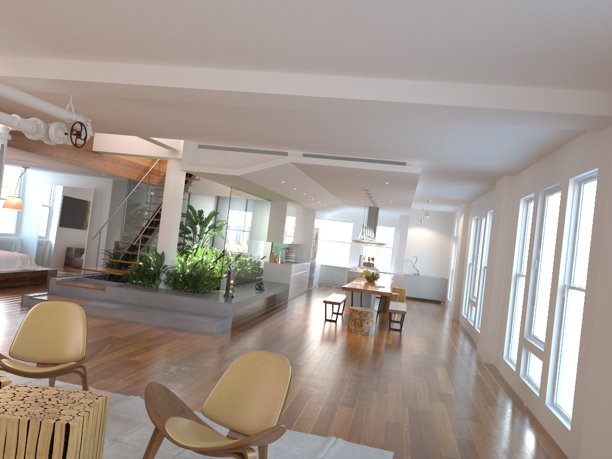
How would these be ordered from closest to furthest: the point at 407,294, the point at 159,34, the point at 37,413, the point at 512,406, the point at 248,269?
the point at 37,413 < the point at 159,34 < the point at 512,406 < the point at 248,269 < the point at 407,294

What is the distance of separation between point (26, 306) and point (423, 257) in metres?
11.4

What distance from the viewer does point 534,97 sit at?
3.92m

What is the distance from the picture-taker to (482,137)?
5.35 meters

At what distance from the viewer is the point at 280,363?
3.36m

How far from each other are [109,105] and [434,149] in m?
3.72

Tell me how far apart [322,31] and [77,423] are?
2591 mm

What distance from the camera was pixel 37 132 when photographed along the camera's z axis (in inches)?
203

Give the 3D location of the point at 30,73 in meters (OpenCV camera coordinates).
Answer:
(-2.42, -1.37, 4.65)

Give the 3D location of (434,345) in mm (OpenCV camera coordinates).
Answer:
(2073, 1871, 8532)

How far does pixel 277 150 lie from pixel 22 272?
18.2 feet

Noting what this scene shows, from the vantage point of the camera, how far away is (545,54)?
129 inches

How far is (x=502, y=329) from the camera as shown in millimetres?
7258

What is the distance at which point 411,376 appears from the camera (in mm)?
6319

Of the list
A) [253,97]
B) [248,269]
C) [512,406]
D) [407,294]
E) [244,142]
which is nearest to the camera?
[253,97]

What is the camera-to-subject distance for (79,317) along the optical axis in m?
4.40

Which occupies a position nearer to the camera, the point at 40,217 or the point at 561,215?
the point at 561,215

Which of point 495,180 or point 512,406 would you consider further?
point 495,180

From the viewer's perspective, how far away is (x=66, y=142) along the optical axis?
5.52 meters

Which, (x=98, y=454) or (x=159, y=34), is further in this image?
(x=159, y=34)

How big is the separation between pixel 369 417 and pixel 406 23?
326cm

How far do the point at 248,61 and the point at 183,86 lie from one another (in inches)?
26.8

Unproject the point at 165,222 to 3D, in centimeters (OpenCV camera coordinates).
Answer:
(-237, -12, 896)
